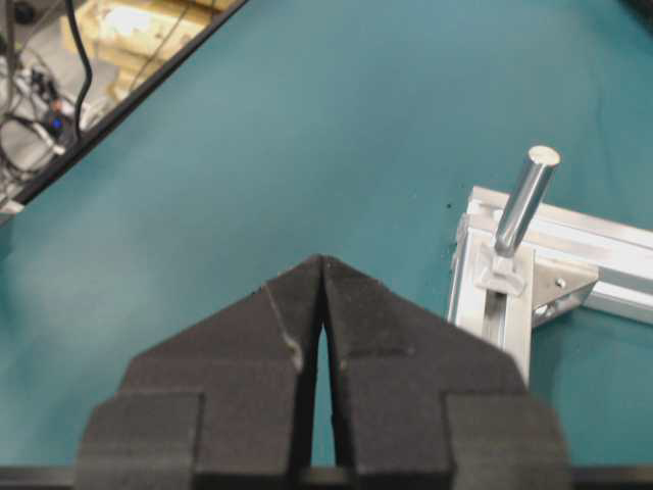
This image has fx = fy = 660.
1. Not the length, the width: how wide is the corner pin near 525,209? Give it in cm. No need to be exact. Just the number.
1
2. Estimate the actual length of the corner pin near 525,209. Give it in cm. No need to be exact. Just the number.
5
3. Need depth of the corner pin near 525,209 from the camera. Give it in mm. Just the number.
257
